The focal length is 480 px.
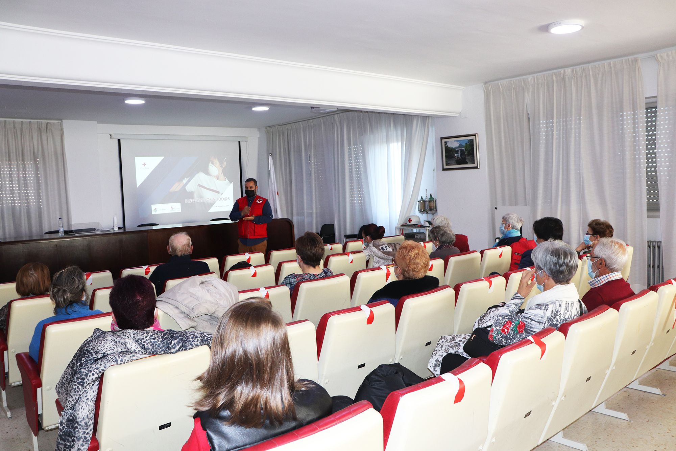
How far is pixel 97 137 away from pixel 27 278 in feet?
23.6

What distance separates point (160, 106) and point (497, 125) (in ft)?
18.1

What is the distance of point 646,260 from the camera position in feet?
19.1

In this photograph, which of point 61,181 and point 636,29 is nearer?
point 636,29

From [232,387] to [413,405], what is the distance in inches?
21.4

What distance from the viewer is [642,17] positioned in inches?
172

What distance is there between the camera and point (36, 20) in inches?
152

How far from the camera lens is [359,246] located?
20.2 ft

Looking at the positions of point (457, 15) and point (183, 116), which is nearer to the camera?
point (457, 15)

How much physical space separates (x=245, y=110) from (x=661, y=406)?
25.1 ft

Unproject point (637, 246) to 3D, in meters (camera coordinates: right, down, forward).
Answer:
(3.68, 0.26, 5.87)

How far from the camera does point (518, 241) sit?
475 centimetres

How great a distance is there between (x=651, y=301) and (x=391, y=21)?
2964 millimetres

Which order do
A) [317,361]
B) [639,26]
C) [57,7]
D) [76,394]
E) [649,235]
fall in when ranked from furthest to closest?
[649,235] > [639,26] > [57,7] > [317,361] > [76,394]

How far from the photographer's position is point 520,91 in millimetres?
6848

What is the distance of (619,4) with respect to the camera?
3982mm

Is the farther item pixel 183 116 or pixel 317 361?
pixel 183 116

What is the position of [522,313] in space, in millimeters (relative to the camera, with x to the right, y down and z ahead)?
(1015, 485, 2641)

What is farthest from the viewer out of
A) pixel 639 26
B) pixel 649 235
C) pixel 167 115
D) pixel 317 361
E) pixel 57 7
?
pixel 167 115

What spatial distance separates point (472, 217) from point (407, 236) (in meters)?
1.11

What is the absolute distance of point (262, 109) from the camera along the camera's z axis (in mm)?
8523

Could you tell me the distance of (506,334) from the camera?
2.45m

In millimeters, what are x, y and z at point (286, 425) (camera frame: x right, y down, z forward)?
(-151, 585, 1402)
